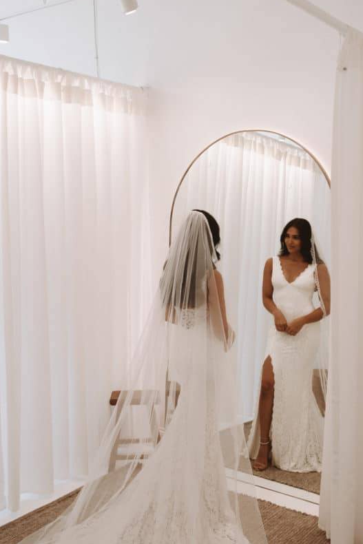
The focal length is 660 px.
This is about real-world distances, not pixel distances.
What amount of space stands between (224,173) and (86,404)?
161 centimetres

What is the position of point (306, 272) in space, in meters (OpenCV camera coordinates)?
(0.69, 0.00, 3.60)

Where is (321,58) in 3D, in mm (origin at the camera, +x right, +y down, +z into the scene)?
(764, -1168, 3570)

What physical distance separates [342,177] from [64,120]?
5.47ft

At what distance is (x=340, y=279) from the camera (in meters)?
2.98

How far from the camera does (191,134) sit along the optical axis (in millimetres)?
4206

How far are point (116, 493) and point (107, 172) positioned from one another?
1.98m

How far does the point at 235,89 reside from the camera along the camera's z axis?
396cm

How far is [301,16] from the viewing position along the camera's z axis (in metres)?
3.63

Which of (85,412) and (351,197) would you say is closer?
(351,197)

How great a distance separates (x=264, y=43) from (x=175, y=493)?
252 centimetres

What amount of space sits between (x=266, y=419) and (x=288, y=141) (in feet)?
5.17

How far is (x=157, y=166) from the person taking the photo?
441 centimetres

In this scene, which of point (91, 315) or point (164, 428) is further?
point (91, 315)

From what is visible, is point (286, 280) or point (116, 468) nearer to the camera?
point (116, 468)

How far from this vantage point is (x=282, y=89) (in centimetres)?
373

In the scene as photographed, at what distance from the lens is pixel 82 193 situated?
153 inches

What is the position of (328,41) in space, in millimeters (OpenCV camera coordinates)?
(795, -1249, 3541)

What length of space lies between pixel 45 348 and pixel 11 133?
116 centimetres

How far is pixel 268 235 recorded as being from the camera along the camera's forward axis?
375 centimetres

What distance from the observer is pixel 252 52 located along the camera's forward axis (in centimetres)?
386
